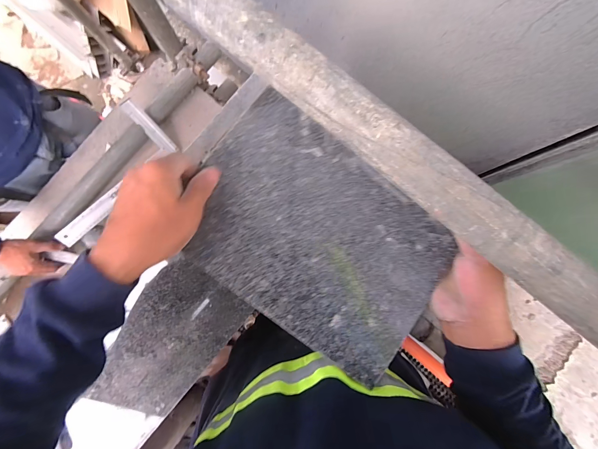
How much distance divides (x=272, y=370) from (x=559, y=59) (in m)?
0.535

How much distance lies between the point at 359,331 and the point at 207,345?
0.187 m

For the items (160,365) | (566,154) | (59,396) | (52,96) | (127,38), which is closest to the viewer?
(59,396)

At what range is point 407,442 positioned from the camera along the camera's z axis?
0.230 metres

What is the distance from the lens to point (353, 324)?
0.298m

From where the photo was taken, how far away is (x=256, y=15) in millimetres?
244

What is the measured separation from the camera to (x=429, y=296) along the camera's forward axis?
0.309 meters

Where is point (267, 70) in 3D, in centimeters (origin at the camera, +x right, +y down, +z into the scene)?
(-2.8, -13.5, 25.4)

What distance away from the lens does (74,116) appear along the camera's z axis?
793 millimetres

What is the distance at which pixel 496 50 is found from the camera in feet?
1.396

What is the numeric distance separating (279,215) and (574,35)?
0.415 m

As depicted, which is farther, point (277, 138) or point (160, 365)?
point (160, 365)

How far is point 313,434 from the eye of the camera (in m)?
0.225

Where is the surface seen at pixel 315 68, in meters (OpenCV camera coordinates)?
(0.014, -0.130, 0.240)

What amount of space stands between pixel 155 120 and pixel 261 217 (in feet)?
2.128

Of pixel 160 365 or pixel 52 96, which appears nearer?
pixel 160 365

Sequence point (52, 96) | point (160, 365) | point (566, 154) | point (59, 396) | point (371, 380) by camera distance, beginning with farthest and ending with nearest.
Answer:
point (52, 96), point (566, 154), point (160, 365), point (371, 380), point (59, 396)

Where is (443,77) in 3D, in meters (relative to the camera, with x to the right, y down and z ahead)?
(0.264, -0.268, 0.526)

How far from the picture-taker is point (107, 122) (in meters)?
0.818

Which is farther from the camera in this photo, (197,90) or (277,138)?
(197,90)

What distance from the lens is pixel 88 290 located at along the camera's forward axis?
21.4 centimetres

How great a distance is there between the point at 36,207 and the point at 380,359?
96.9cm

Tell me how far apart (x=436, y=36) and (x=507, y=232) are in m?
0.394
